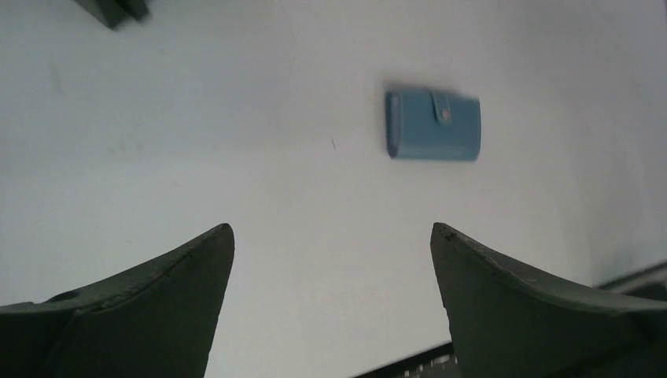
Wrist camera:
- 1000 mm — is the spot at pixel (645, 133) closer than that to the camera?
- yes
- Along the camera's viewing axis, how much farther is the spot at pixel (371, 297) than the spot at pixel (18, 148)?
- 93 mm
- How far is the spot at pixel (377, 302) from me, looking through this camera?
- 356 mm
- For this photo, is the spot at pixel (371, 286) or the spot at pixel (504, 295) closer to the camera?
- the spot at pixel (504, 295)
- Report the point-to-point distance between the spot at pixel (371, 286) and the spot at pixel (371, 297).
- 11 mm
